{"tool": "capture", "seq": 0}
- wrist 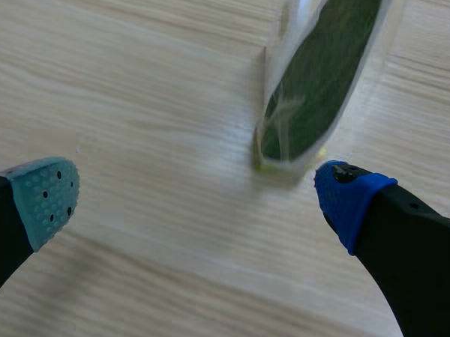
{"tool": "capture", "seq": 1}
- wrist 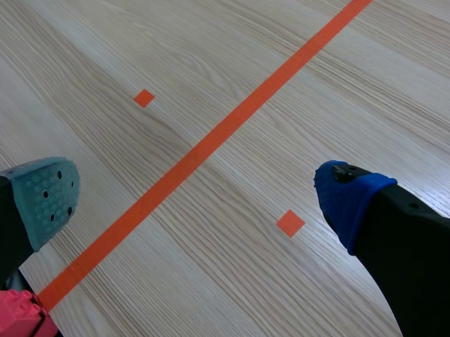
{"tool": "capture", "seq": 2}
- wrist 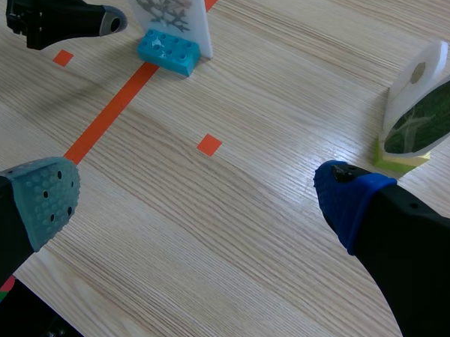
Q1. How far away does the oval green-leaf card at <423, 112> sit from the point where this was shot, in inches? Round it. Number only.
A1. 9

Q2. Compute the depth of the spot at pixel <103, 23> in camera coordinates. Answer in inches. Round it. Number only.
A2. 11

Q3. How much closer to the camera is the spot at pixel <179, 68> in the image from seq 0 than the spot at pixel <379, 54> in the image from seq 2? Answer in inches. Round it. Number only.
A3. 5

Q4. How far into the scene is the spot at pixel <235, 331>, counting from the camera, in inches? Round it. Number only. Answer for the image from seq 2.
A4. 10

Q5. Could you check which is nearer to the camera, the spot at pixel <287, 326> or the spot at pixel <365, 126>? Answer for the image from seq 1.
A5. spot at pixel <287, 326>

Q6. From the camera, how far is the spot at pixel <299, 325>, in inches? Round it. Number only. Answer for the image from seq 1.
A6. 10

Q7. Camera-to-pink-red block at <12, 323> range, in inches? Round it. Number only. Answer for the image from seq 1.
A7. 9

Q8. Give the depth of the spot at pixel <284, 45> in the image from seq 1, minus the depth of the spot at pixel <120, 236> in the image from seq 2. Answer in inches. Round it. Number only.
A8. 3

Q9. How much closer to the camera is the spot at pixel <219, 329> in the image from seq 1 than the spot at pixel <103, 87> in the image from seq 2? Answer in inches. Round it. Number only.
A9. 4

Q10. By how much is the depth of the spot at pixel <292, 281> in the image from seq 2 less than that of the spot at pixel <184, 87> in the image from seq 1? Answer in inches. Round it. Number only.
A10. 3

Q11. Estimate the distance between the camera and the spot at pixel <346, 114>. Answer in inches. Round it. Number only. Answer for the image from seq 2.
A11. 13

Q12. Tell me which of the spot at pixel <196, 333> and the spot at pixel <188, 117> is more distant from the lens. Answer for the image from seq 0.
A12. spot at pixel <188, 117>

